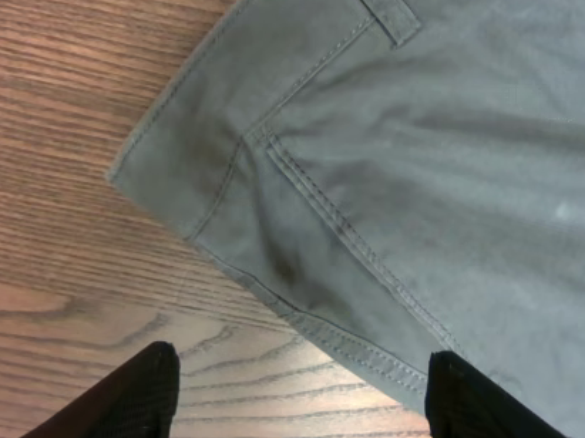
Input: Range to the grey cloth located at [444, 141]? Reply in plain English.
Output: About 185 mm from the camera.
Input: From the wrist camera, does the grey cloth located at [444, 141] show up left or right of the gripper? Reply in plain English.
Output: Easy: right.
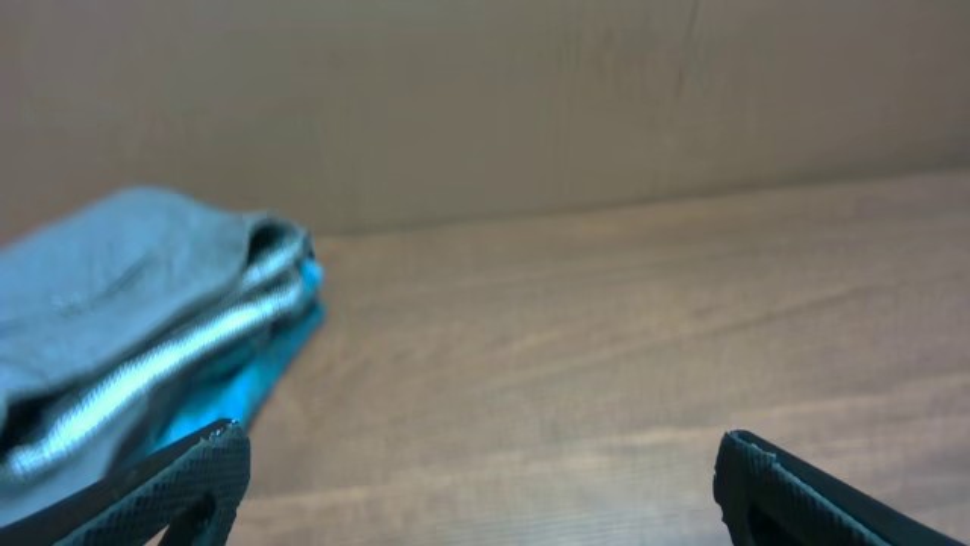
Input: Range to the grey cloth located at [137, 272]? Reply in plain English.
Output: About 360 mm from the camera.
Input: From the wrist camera, does the grey cloth located at [137, 272] show up left or right of the gripper? Reply in plain English.
Output: Easy: left.
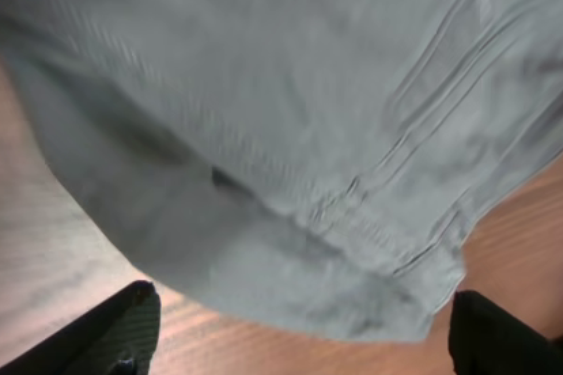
Input: Range to the grey cloth located at [308, 71]? Reply in plain English.
Output: About 189 mm from the camera.
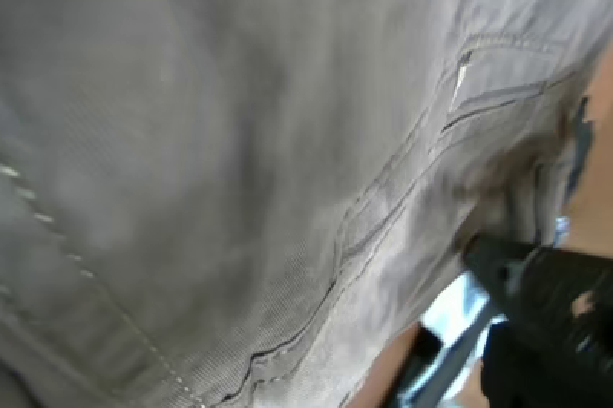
Input: Range to the grey cloth located at [164, 109]? Reply in plain English.
Output: About 93 mm from the camera.
